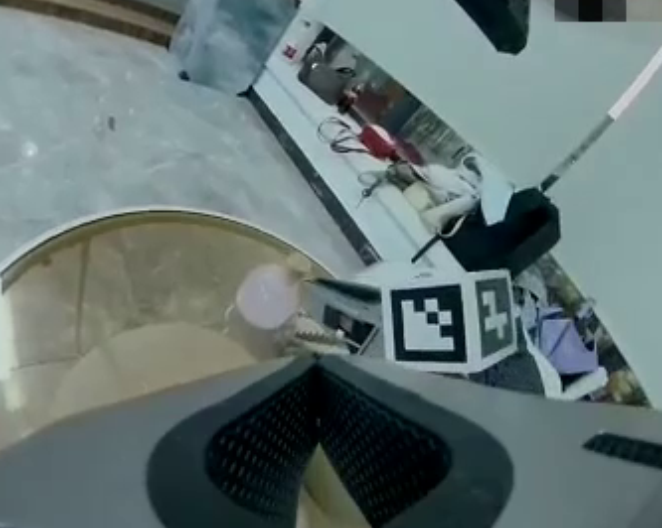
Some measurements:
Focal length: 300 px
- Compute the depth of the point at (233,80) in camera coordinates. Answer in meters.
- 1.708 m
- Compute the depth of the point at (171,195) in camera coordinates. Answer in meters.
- 0.979 m
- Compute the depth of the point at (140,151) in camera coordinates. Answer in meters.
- 0.983 m
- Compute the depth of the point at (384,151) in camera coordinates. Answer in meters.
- 1.468 m
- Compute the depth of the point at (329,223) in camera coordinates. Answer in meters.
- 1.555 m
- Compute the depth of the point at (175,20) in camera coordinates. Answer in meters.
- 1.691 m
